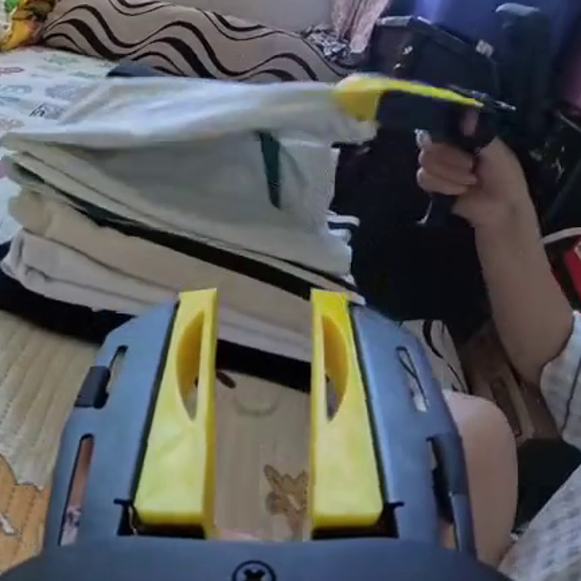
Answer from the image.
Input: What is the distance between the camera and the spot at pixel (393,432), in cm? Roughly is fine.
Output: Around 8 centimetres.
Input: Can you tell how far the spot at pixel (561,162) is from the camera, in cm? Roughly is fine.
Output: Around 76 centimetres.
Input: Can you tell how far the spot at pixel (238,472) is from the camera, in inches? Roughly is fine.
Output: Around 9 inches.
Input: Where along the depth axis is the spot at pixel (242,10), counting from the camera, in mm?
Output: Around 1104 millimetres.
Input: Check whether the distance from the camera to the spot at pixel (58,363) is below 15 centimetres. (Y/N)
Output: N.
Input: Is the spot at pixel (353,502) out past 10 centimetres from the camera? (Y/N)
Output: N.
